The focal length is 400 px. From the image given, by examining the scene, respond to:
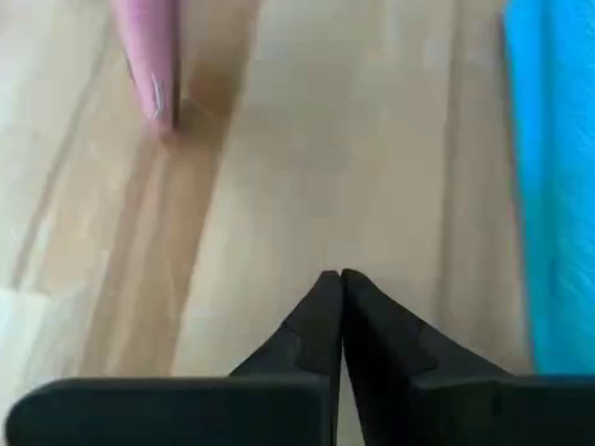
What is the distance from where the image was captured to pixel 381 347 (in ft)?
0.228

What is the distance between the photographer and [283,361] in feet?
0.198

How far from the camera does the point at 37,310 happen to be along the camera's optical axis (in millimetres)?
114

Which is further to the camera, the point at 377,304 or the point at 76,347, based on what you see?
the point at 76,347

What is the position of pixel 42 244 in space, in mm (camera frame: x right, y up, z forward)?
(-75, -6, 121)

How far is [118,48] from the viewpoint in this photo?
13.8 cm

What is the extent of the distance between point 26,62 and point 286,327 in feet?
0.436

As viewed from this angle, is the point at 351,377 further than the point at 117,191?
No

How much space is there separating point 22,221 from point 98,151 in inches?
1.20

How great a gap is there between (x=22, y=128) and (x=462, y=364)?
144mm

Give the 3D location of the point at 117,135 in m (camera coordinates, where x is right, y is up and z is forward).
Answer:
(-0.057, 0.028, 0.128)

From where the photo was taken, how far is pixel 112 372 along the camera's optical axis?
0.109 meters

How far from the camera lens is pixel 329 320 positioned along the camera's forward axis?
0.075 meters

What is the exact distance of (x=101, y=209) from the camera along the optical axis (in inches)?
4.81

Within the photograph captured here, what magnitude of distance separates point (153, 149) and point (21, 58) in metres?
0.060

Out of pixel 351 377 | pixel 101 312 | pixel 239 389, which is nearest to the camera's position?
pixel 239 389

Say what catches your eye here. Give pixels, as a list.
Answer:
- phone [150,50]

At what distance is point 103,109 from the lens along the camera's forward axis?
0.429ft
